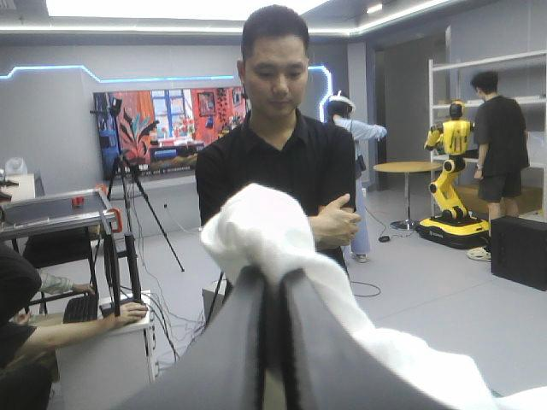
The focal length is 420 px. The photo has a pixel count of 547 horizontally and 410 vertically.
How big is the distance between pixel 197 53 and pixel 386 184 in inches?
123.09

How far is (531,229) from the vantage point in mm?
3119

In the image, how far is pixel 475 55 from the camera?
4.53 m

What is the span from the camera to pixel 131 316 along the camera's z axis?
6.451 feet

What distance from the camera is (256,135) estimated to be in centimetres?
98.2

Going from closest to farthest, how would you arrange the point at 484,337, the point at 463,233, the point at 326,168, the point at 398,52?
the point at 326,168 → the point at 484,337 → the point at 463,233 → the point at 398,52

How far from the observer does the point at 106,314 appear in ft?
6.57

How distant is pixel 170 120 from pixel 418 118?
10.044 ft

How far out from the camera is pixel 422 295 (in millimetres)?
3154

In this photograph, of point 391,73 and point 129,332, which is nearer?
point 129,332

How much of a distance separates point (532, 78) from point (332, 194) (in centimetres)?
384.6

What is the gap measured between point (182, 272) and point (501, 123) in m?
2.98

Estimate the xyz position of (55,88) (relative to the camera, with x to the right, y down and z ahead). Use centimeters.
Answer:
(-233.9, -104.4, 464.5)

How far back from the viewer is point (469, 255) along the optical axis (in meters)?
3.80

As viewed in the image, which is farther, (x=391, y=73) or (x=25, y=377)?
(x=391, y=73)

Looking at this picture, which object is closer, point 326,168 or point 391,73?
point 326,168

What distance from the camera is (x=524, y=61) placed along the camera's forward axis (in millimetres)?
4022

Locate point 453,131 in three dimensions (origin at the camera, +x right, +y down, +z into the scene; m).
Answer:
(1.704, -0.494, 3.960)

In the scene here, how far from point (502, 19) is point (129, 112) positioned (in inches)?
160.93

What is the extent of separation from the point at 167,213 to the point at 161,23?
7.175ft

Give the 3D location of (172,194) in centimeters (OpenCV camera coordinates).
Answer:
(-119.8, 12.6, 517.3)

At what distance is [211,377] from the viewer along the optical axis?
0.07 m

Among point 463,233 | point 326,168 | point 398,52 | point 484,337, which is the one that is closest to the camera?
point 326,168
